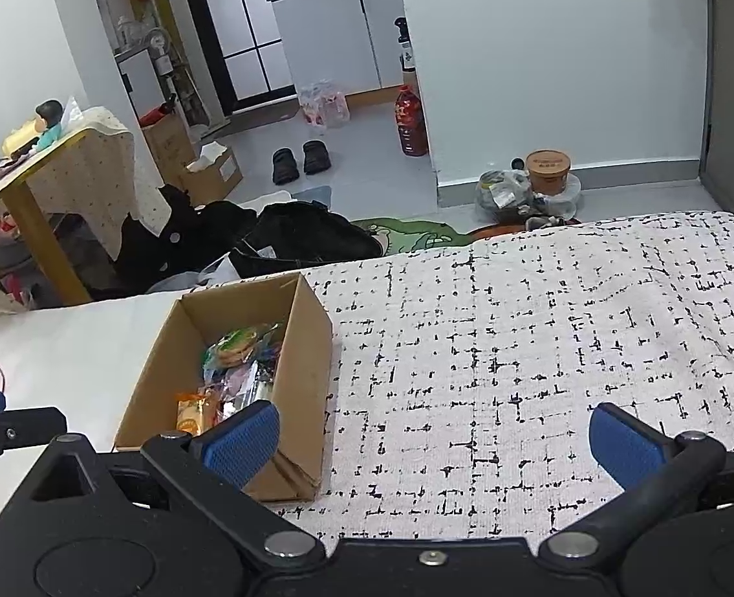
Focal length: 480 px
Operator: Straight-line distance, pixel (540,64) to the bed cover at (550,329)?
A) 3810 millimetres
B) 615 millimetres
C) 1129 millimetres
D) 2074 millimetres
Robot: C
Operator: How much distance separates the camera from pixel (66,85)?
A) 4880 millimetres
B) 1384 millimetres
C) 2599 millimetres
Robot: B
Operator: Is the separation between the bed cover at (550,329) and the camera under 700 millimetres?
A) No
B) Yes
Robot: B
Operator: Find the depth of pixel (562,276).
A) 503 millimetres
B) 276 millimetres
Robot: A
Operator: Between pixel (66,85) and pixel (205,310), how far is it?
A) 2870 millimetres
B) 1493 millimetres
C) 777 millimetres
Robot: B
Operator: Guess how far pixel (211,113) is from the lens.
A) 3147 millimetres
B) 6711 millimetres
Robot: A
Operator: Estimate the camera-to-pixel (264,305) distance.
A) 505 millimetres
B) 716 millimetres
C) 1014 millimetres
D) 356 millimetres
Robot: A
